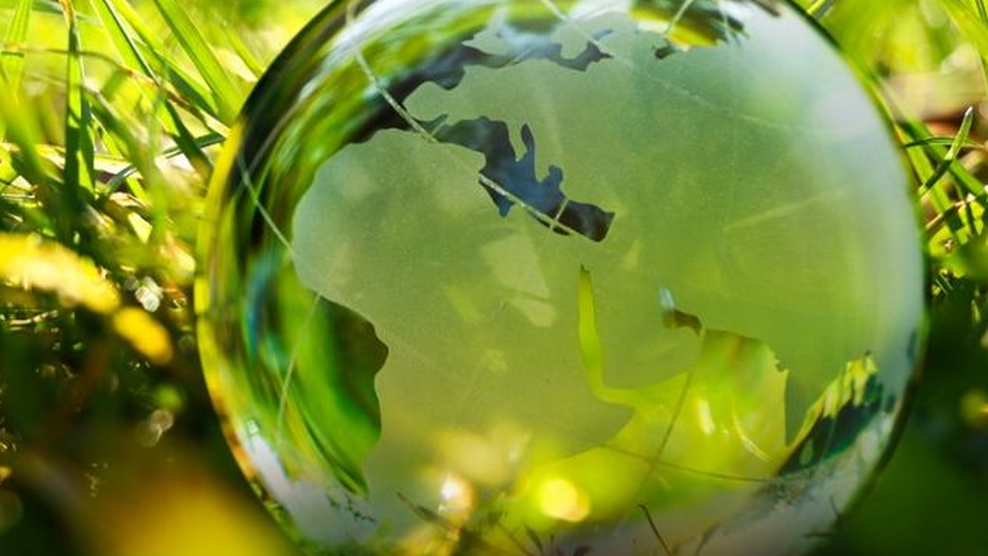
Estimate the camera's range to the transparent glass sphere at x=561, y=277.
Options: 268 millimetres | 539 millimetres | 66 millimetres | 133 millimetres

133 millimetres

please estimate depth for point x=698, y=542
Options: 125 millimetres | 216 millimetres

125 millimetres

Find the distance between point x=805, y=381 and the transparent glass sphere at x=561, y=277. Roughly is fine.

19 millimetres.

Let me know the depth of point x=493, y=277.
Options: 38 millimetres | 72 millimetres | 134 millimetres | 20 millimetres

134 millimetres

